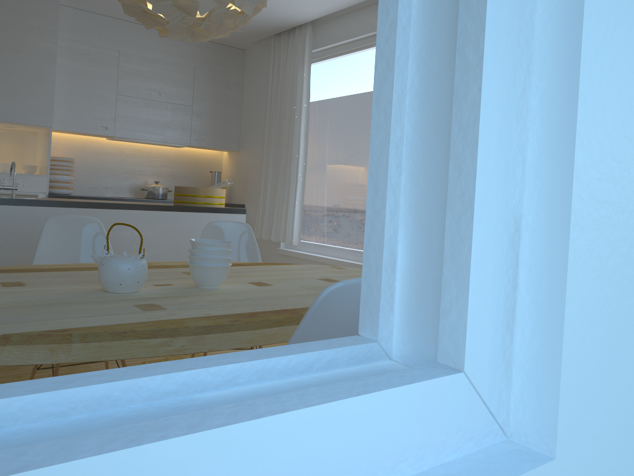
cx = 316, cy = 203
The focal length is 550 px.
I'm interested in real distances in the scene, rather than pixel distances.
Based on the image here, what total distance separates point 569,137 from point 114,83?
5.71 metres

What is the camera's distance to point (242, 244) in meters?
3.10

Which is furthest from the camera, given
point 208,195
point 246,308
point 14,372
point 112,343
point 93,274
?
point 208,195

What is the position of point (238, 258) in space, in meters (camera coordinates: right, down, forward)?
(-0.44, 0.31, 3.08)

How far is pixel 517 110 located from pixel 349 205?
15.2 feet

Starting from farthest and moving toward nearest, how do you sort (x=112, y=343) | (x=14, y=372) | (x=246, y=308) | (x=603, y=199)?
(x=14, y=372) → (x=246, y=308) → (x=112, y=343) → (x=603, y=199)

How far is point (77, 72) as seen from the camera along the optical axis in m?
5.16

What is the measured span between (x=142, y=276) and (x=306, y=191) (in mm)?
3700

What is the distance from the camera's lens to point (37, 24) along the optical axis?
476 centimetres

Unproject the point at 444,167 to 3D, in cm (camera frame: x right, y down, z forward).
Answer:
(5, -1, 20)

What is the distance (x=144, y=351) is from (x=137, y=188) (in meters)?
4.97

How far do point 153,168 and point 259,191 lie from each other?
1.22 meters

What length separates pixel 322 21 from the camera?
5101 mm

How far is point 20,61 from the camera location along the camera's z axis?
470 centimetres

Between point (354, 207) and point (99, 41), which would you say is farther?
point (99, 41)

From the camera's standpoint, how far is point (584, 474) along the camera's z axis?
20 centimetres

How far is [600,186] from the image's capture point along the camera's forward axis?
7.7 inches

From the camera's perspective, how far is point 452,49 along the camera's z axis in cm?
20

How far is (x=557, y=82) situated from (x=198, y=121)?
5.96 meters

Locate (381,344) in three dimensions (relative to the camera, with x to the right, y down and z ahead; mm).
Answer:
(25, 55, 215)

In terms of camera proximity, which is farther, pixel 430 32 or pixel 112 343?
pixel 112 343

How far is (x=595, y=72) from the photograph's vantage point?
0.19m

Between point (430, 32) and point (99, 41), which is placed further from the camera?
point (99, 41)
